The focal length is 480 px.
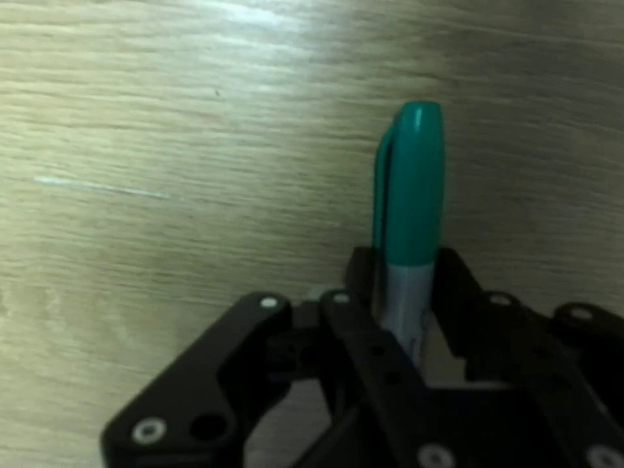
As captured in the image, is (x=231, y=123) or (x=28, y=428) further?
(x=28, y=428)

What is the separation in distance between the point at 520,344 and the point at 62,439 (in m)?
0.176

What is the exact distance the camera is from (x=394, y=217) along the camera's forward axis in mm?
155

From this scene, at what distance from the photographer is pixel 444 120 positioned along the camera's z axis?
165 mm

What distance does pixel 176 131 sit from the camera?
16.0 centimetres

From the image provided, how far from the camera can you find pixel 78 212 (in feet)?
0.542

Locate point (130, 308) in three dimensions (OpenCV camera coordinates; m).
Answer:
(-0.067, 0.028, 0.176)

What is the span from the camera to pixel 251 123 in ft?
0.528

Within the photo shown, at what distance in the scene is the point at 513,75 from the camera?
16.3cm

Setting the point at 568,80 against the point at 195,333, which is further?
the point at 568,80

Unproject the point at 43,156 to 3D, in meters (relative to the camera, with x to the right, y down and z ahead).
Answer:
(-0.090, -0.026, 0.159)

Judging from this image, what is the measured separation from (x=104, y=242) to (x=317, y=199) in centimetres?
7.7

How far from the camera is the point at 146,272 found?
0.173 meters

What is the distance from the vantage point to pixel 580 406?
8.3 cm

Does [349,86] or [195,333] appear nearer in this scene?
[195,333]

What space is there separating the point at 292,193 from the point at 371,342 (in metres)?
0.080

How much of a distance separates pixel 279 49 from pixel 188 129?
0.132 ft
